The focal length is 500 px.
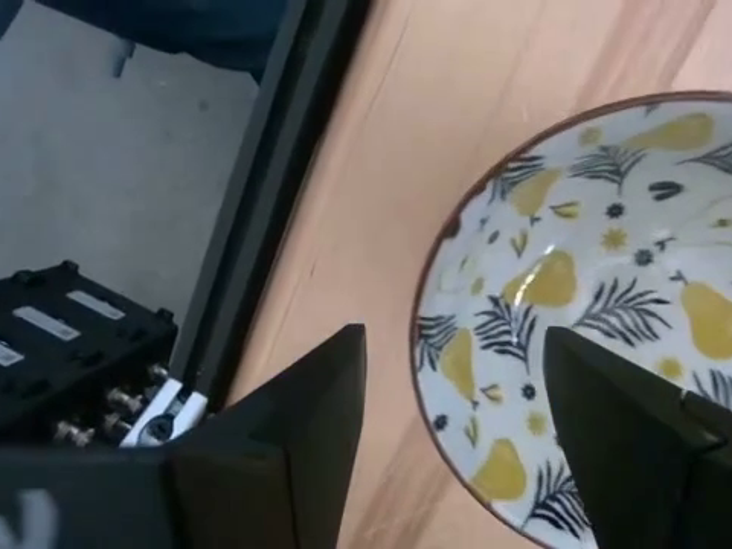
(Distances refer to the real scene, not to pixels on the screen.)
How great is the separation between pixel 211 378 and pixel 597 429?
0.541ft

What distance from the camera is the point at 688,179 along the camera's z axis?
128 millimetres

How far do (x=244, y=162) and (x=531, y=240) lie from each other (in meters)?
0.11

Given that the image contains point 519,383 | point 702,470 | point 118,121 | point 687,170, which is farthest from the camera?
point 118,121

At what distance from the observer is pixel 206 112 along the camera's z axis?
3.516 ft

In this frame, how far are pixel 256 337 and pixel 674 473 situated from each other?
0.539 feet

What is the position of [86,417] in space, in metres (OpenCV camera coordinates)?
(-0.183, 0.094, 0.340)

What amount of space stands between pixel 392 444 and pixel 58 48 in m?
1.29

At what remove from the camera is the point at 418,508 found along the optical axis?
19.4 centimetres

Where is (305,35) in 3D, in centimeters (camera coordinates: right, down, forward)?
(-2.1, -8.3, 17.4)

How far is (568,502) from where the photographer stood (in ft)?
0.44

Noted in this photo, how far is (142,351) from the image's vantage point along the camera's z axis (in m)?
0.37

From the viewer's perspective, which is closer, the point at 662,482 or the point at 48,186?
the point at 662,482

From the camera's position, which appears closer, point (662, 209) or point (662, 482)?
point (662, 482)

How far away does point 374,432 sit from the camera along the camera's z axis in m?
0.19

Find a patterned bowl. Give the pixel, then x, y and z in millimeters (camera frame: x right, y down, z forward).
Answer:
[658,307], at (96, 11, 152)

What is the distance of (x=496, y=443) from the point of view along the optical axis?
0.14 meters

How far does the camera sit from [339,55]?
0.569ft
